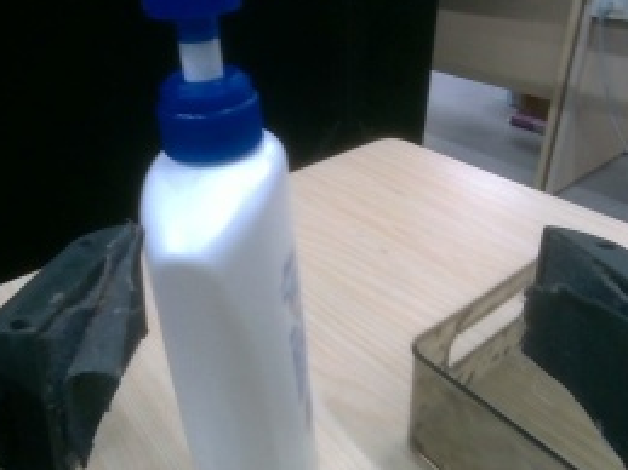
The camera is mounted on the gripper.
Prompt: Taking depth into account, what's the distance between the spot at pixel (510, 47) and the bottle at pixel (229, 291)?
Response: 179 centimeters.

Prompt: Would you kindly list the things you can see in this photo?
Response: I can see a white pump bottle with a blue top, a translucent brownish bin, a light wooden table and two dark gripper fingers.

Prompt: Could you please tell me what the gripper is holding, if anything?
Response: It doesn't appear to be holding anything.

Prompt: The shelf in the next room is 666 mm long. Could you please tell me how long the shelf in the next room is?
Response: 666 mm.

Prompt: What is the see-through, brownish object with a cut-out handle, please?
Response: A plastic basket or bin.

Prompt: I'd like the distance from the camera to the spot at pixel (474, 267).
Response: 46 centimeters.

